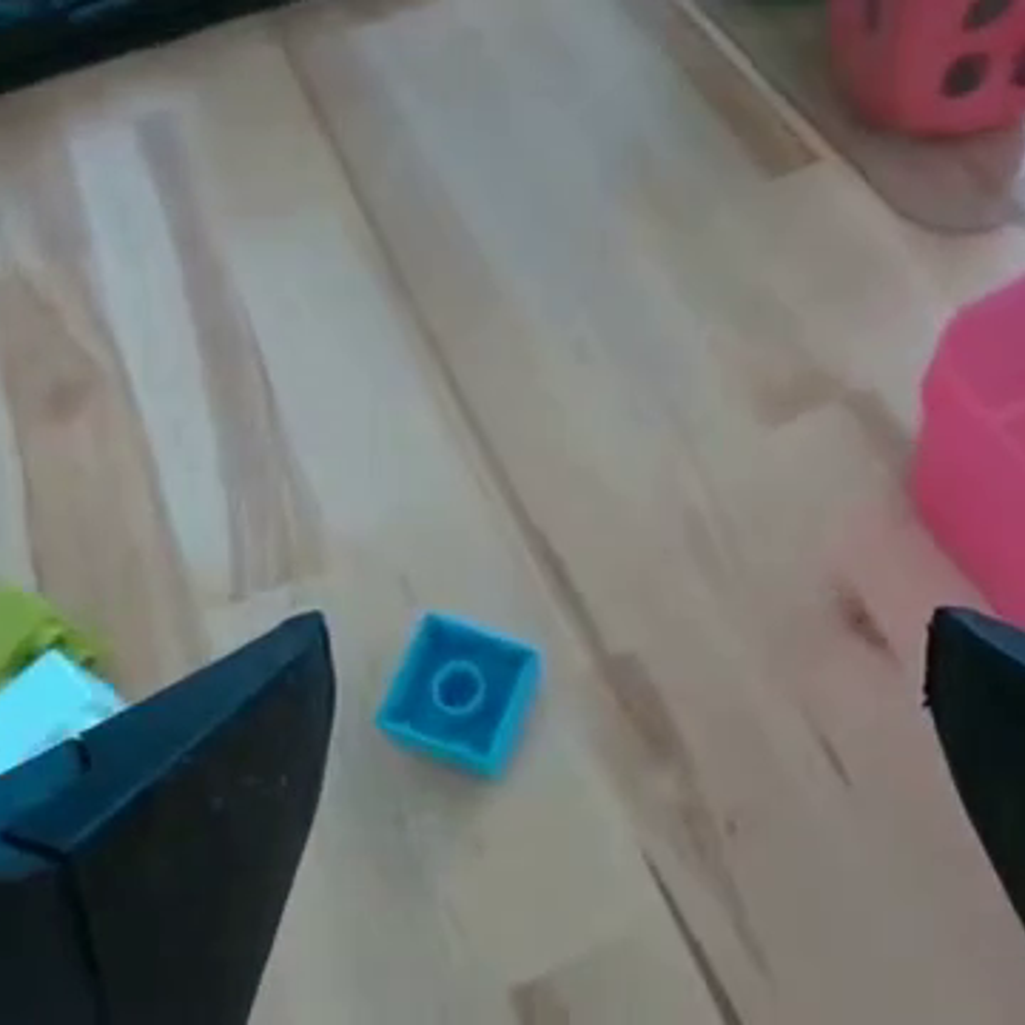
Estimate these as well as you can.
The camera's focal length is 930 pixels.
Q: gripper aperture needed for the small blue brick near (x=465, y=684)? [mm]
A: 35
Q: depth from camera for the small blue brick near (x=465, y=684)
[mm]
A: 238
